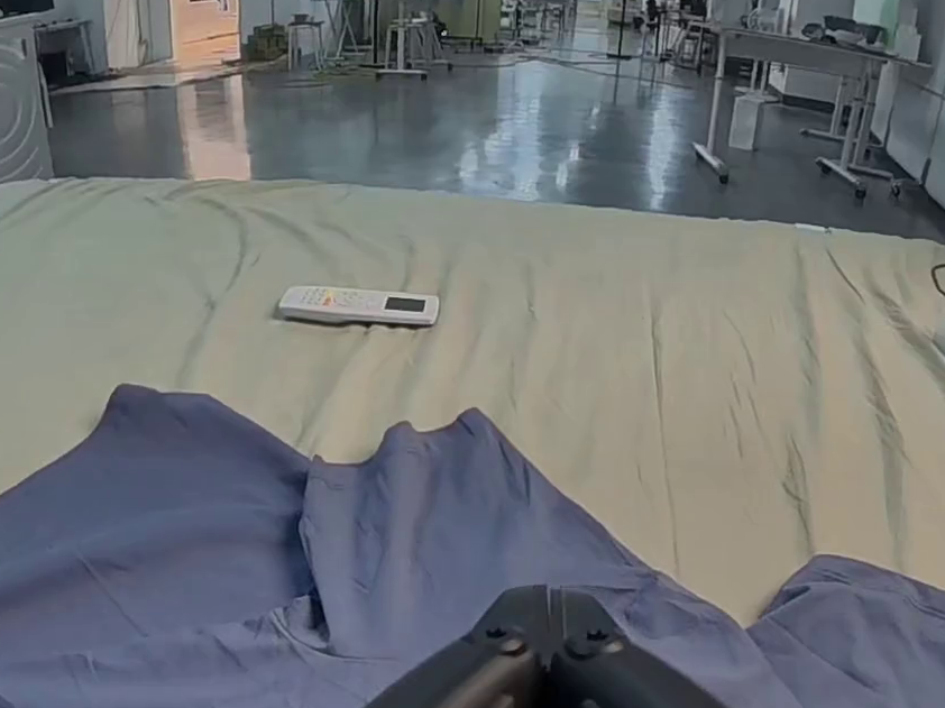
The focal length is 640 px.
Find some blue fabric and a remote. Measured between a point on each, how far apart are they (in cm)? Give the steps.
Blue fabric: pixel (156, 624), depth ~ 29.2 cm
Remote: pixel (306, 301), depth ~ 60.8 cm
Gap in the image plane ~ 19.4 cm
Depth gap = 60.8 - 29.2 = 31.6 cm
Straight-line distance = sqrt(gap in the image plane**2 + depth gap**2) = sqrt(19.4**2 + 31.6**2) = 37.1 cm
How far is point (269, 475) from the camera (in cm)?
40.4
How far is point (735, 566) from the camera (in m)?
0.368
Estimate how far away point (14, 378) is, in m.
0.467
